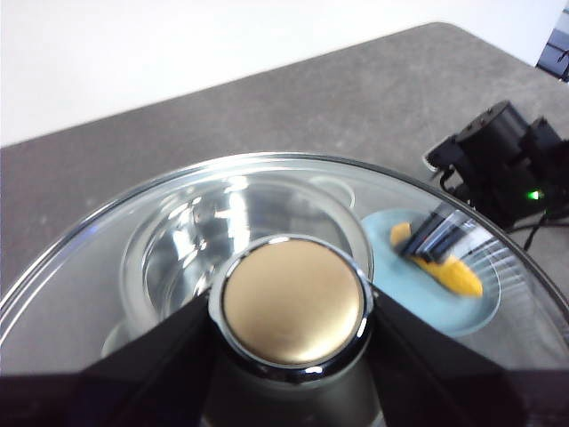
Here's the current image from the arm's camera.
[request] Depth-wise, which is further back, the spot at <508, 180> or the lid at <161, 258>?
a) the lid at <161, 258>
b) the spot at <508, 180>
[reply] b
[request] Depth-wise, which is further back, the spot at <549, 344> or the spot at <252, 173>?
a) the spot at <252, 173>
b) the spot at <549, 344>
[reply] a
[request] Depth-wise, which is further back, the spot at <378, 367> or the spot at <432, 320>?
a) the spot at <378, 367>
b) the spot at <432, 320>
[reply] b
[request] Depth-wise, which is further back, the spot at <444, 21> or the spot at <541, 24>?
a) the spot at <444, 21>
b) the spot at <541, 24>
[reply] b
